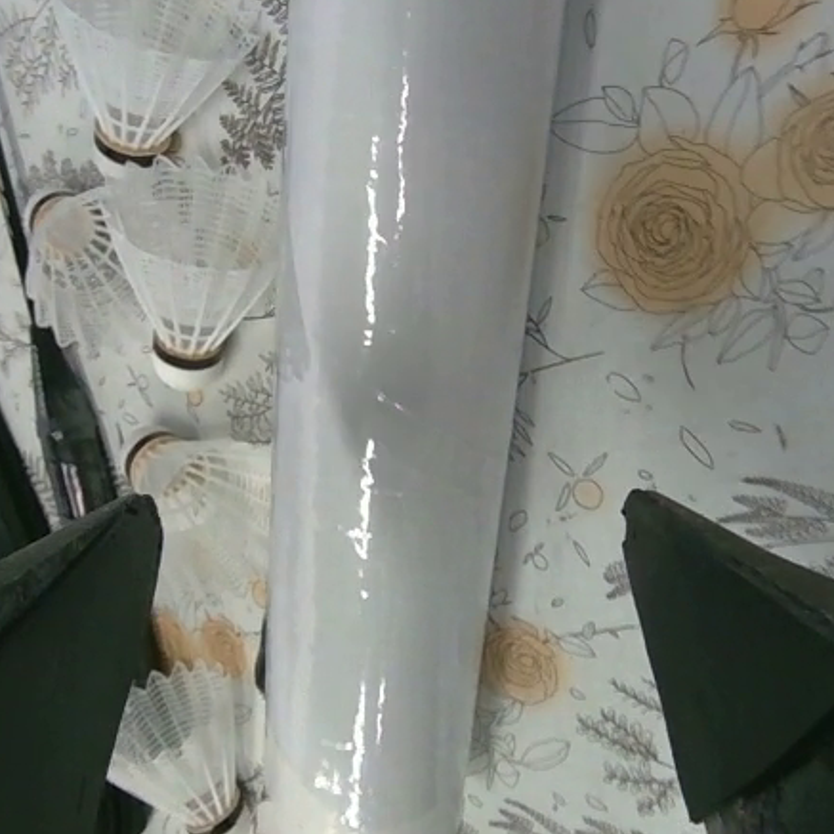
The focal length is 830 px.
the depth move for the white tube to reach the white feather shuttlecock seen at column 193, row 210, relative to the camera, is farther
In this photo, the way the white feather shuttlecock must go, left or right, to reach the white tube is right.
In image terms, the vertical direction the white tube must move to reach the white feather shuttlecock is down.
